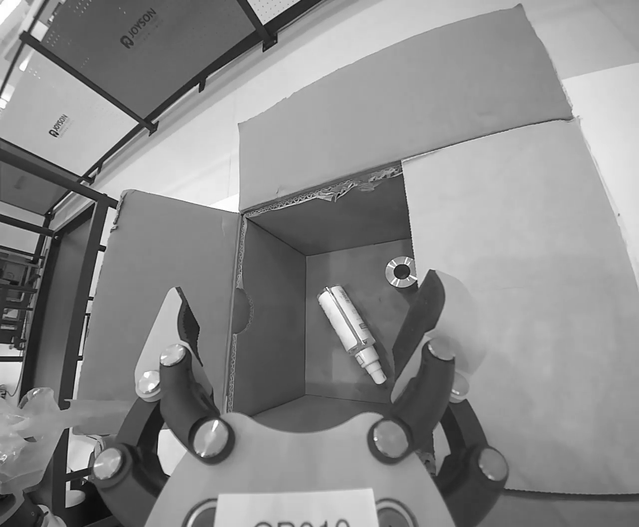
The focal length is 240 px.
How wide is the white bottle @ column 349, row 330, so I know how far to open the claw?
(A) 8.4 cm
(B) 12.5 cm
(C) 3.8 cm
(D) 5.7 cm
(C)
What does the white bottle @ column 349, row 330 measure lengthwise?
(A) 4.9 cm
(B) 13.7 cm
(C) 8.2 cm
(B)
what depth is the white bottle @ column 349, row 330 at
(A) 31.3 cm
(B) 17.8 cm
(A)
